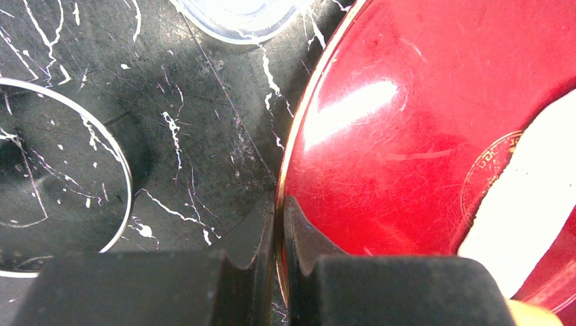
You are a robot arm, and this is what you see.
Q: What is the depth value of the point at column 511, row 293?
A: 20.7 centimetres
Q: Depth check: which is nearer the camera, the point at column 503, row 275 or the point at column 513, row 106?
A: The point at column 513, row 106
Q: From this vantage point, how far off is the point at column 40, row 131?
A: 12.1 centimetres
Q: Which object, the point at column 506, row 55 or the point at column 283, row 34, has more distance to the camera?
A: The point at column 506, row 55
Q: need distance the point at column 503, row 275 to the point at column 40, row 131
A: 27.8 centimetres
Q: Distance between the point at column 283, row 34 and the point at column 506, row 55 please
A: 11.5 centimetres
